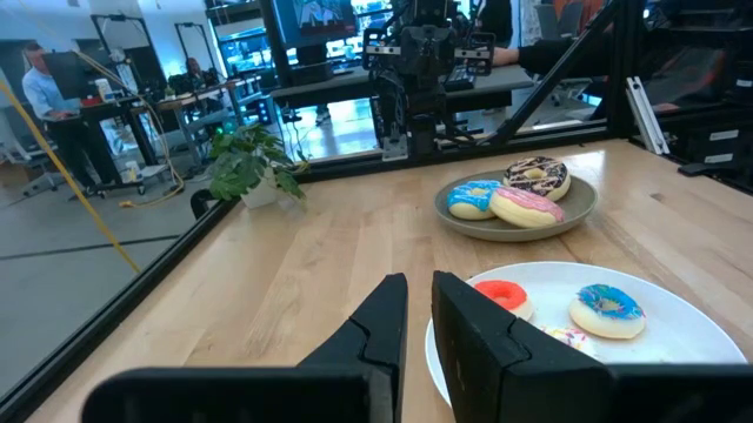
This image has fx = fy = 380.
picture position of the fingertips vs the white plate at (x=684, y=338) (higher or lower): higher
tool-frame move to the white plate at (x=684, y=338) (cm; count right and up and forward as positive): (+21.5, -12.5, +13.5)
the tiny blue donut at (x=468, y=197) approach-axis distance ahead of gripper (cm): 37.9
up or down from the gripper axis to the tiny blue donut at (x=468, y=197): down
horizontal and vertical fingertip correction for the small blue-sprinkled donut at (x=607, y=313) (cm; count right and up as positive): (+17.0, -11.9)
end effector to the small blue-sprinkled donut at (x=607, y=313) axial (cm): 15.9
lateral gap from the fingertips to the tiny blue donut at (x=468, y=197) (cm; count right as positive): +10.5
